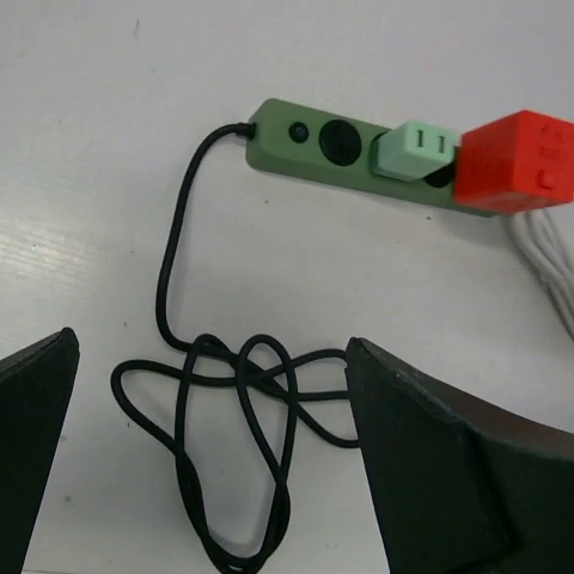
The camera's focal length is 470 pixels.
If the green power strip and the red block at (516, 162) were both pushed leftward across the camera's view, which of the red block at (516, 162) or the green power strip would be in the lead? the green power strip
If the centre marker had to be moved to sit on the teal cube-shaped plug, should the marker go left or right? right
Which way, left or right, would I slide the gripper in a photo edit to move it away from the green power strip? left
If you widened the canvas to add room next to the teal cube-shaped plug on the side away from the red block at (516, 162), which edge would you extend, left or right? left
